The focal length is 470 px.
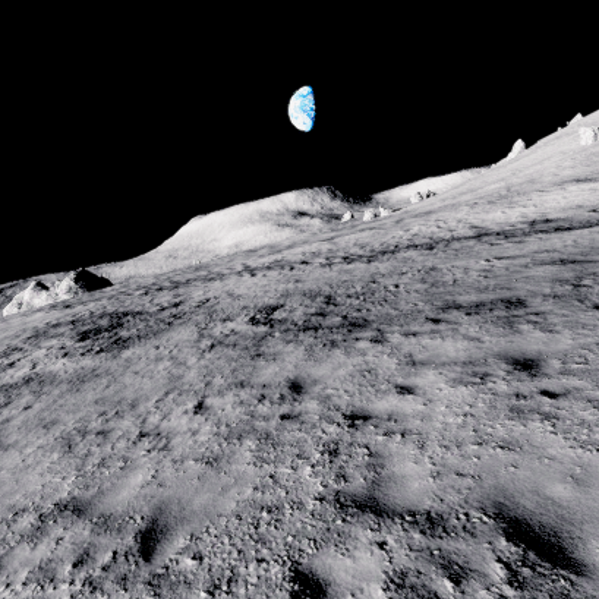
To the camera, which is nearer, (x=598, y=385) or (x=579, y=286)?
(x=598, y=385)

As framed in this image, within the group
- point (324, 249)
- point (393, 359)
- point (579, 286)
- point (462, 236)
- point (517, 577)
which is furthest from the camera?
point (324, 249)

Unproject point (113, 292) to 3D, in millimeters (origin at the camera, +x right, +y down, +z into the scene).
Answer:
(-27007, -992, 73790)

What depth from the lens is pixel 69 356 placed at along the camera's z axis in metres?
20.8

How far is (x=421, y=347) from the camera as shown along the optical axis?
31.0 feet

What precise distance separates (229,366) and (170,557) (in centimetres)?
718

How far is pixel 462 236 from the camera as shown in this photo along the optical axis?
2913cm

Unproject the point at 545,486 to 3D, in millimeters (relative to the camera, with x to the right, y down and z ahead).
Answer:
(2393, 1821, 4248)

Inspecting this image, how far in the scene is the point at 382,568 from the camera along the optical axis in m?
3.90

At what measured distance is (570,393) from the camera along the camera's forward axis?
5.87m

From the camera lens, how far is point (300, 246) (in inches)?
2550

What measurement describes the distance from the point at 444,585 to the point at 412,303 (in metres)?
10.7

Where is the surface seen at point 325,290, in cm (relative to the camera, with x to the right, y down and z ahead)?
(129, -37, 2089)

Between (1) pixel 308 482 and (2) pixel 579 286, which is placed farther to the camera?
(2) pixel 579 286

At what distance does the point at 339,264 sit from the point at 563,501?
27631 mm

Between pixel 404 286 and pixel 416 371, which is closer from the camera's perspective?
pixel 416 371

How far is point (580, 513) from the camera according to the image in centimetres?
378

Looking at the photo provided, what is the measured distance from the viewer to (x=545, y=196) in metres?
36.1

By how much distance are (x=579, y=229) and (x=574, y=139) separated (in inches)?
2182

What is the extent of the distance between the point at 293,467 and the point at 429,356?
390 centimetres

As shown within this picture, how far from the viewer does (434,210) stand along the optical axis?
58.8 metres

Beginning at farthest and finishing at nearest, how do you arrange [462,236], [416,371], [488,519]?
[462,236] > [416,371] > [488,519]

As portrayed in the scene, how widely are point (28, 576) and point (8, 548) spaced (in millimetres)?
978
